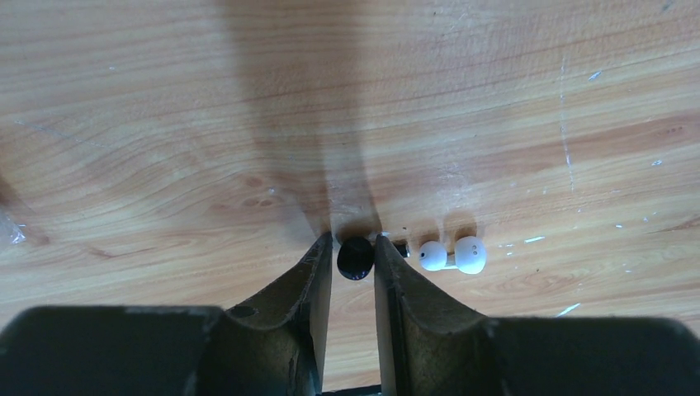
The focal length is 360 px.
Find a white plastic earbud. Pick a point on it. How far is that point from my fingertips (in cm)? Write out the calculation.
Where the fingertips would meet: pixel (353, 243), depth ≈ 14.9 cm
White plastic earbud: pixel (433, 253), depth ≈ 14.9 cm
Ahead = object depth - fingertip depth = 14.9 - 14.9 = 0.0 cm
Right of the fingertips ≈ 3.4 cm
Down from the fingertips ≈ 0.4 cm
Distance = sqrt(ahead^2 + right^2 + down^2) = sqrt(0.0^2 + 3.4^2 + 0.4^2) = 3.4 cm
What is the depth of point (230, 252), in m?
0.15
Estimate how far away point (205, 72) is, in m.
0.09
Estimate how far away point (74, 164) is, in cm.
10.9
